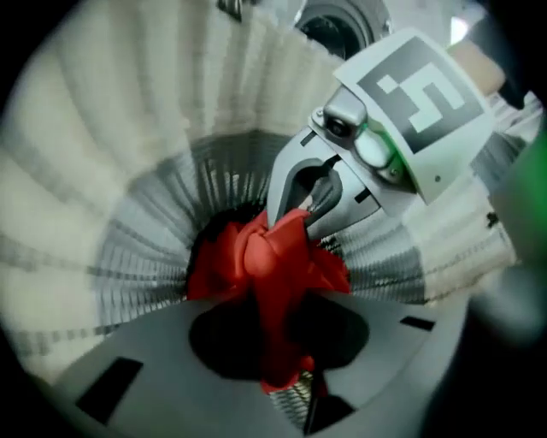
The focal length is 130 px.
Check whether the distance from the camera to the spot at (226, 199) exceeds 6 inches. Reply YES or NO.
YES.
Tell me whether the spot at (248, 189) is closer to the camera than the spot at (158, 263). Reply YES or NO.
NO.
Which lies at a shorter distance from the camera: the spot at (222, 113) or the spot at (191, 211)?
The spot at (222, 113).
What distance is the spot at (294, 128) from the camera at, in inches?
6.9 inches.
Quick one: depth of the spot at (312, 233), in inches?
4.8 inches.
The spot at (222, 113) to the spot at (158, 263), how far, in inches?
6.9 inches.
